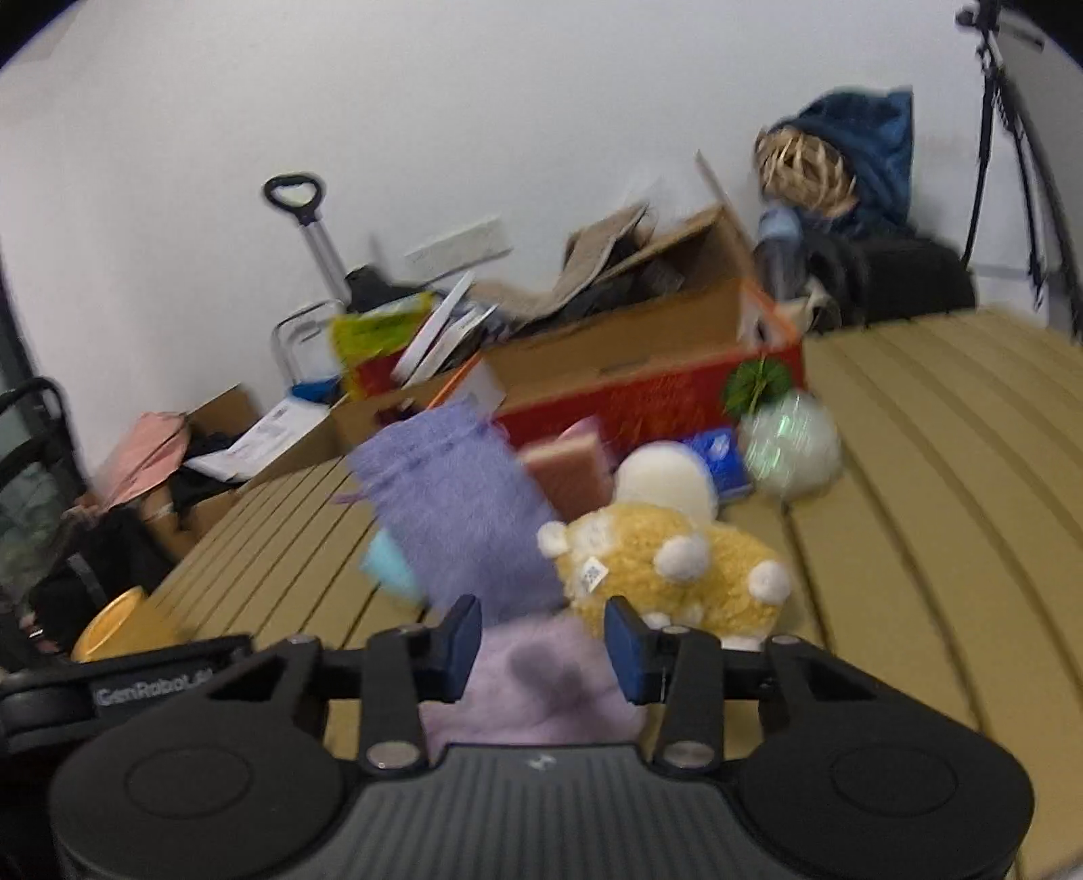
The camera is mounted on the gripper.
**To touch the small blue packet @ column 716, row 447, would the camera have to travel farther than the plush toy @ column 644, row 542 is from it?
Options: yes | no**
yes

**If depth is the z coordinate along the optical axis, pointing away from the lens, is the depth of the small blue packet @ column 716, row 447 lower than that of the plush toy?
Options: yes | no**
no

